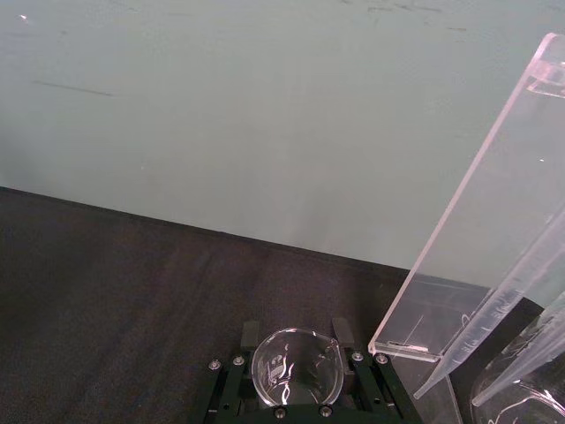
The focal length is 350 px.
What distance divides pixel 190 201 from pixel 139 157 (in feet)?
0.36

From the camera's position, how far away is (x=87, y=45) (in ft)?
1.50

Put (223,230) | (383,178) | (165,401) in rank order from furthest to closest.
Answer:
1. (223,230)
2. (383,178)
3. (165,401)

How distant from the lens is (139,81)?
48.1 centimetres

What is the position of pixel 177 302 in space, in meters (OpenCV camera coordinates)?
(-0.069, 0.060, 0.231)

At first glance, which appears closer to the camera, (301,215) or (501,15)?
(501,15)

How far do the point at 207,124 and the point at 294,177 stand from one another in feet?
0.50

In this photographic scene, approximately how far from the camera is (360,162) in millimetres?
509

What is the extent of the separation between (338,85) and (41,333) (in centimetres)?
39.9

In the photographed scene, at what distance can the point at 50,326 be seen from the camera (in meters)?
0.20

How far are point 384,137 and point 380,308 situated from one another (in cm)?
29.4

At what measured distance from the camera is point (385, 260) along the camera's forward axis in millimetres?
625

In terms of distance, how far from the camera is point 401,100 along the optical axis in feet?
1.46

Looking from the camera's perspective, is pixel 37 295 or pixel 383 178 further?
pixel 383 178

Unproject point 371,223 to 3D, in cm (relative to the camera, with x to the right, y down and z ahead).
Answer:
(14.9, 1.8, 57.7)

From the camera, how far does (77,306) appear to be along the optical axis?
8.49 inches

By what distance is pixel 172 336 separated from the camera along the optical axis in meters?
0.21

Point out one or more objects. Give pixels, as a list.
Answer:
- small beaker (296,371)
